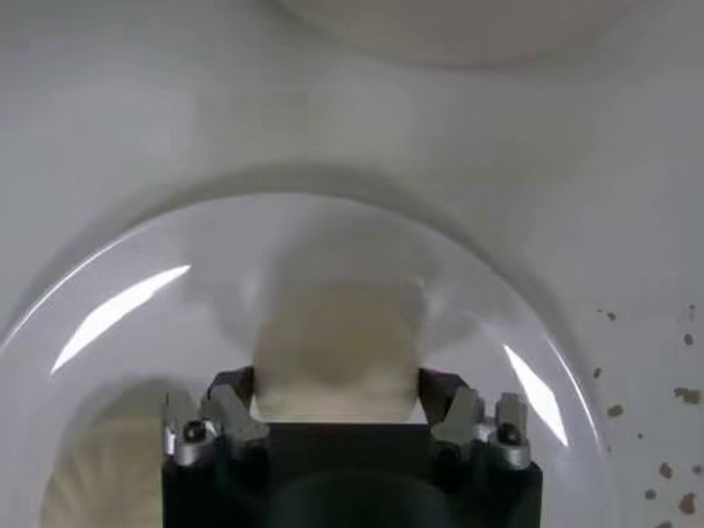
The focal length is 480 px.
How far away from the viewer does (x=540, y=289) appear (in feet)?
0.873

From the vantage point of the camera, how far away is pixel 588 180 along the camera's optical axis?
0.896 feet

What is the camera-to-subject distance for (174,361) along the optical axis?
236 mm

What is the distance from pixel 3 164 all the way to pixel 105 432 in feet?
0.507

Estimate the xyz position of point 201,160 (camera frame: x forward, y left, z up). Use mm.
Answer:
(251, 82, 56)

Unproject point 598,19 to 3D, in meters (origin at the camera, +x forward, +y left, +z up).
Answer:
(0.279, -0.139, 0.138)

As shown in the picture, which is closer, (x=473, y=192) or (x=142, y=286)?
(x=142, y=286)

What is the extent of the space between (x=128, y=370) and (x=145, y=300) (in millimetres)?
37

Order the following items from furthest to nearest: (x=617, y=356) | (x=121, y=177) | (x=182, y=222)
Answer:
(x=617, y=356) → (x=121, y=177) → (x=182, y=222)

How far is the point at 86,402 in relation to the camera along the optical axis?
22.8 cm

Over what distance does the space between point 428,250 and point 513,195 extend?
6.8 centimetres

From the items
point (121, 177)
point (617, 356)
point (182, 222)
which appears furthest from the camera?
point (617, 356)

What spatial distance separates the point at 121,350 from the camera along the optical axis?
23.0 centimetres

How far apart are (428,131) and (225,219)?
121mm

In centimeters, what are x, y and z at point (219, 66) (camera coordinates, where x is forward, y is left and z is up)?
(25.5, 7.3, 10.9)

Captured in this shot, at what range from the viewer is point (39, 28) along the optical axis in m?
0.246

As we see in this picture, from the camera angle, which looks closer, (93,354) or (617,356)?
(93,354)

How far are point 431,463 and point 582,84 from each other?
23.1 cm

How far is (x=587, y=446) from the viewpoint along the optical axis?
0.242 meters

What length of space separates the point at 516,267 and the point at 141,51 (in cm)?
23.6

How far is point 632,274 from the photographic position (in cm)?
27.2

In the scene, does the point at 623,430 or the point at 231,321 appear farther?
the point at 623,430

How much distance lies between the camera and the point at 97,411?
0.229 m
